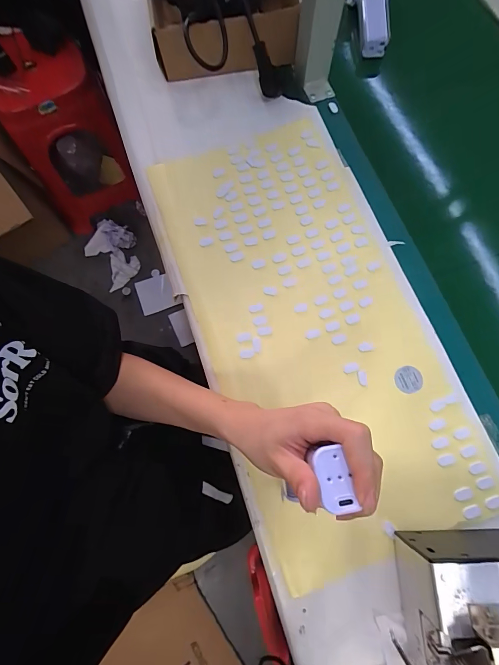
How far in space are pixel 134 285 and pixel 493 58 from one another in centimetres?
110.8

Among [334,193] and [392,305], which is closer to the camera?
[392,305]

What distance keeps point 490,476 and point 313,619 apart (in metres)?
0.23

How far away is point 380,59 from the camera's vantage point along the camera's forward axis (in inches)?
20.54

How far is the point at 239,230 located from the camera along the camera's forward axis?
0.43 m

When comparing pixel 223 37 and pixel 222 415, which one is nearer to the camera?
pixel 222 415

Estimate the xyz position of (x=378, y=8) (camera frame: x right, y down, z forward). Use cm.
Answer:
(21.7, -54.4, 56.2)

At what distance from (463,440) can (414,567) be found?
0.13m

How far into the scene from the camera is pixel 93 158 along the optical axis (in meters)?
1.48

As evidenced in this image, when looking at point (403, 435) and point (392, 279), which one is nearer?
point (403, 435)

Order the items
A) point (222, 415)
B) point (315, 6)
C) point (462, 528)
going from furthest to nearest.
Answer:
point (315, 6) > point (462, 528) > point (222, 415)

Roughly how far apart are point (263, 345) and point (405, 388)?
16.3 centimetres

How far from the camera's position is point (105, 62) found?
0.54 m

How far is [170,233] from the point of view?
428 mm

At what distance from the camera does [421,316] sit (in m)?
0.40

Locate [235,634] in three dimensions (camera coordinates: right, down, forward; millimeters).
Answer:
(-40, 851, 943)

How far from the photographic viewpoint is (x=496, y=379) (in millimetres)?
405

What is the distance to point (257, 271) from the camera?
412mm

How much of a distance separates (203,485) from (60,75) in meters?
1.10

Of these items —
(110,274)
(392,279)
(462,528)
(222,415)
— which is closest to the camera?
(222,415)

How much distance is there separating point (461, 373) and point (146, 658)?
116.7cm

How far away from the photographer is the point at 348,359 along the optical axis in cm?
37.7

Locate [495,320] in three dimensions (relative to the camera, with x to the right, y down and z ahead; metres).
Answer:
(0.300, -0.015, 0.408)
